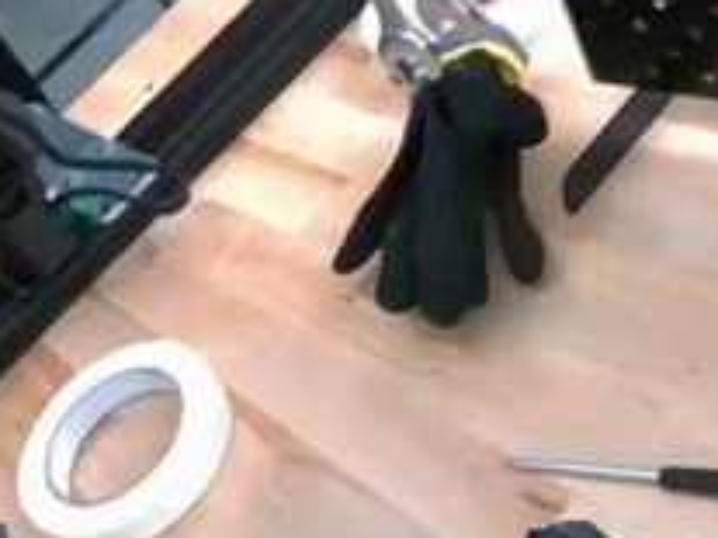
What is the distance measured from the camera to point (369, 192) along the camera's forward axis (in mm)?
608

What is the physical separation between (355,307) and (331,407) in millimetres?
59

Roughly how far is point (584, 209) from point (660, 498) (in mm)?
158

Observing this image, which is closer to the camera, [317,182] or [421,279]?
[421,279]

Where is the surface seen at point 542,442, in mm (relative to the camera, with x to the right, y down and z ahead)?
(70, 69, 455)

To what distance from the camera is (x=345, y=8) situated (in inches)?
28.88

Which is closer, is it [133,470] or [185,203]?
[133,470]

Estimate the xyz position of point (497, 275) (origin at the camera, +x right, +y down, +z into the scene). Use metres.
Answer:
(0.060, 0.004, 0.526)

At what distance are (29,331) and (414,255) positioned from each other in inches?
10.34

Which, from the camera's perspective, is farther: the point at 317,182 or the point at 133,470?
the point at 317,182

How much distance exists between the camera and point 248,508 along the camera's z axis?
495mm

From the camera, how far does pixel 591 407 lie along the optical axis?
458 millimetres

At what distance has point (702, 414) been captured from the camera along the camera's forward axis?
436mm

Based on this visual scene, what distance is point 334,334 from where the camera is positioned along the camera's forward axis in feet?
1.79

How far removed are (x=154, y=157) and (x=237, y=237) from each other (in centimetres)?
10.3

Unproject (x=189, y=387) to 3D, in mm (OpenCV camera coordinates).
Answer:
(-84, 58, 546)

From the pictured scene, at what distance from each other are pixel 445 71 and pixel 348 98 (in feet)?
0.45

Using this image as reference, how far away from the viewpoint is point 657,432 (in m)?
0.44

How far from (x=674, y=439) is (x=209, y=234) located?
0.30 metres

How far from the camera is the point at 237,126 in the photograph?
70.3 cm

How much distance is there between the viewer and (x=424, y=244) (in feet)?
1.65
